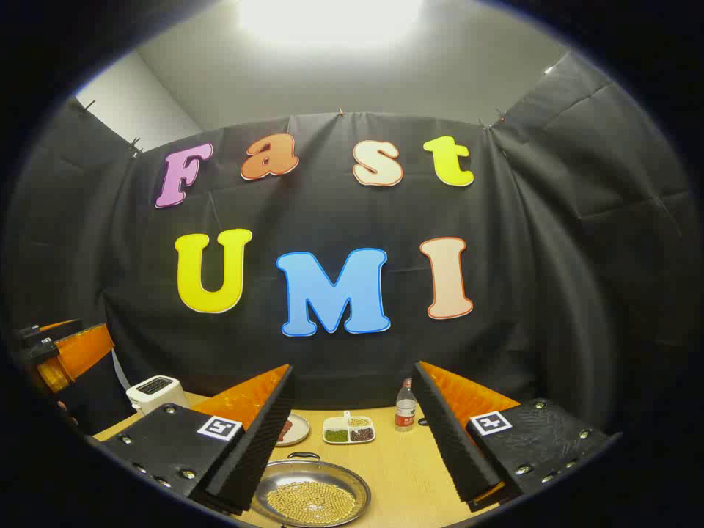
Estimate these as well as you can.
Q1. depth from camera for the point at (457, 231)
(A) 20.0 inches (B) 30.7 inches
A1. (B)

Q2. Find the distance between the point at (437, 182) and the camera.
(A) 31.9 inches (B) 16.0 inches
A2. (A)

Q3. From this vantage point, how far off is the point at (314, 297)?
(A) 16.2 inches (B) 28.3 inches
A3. (B)

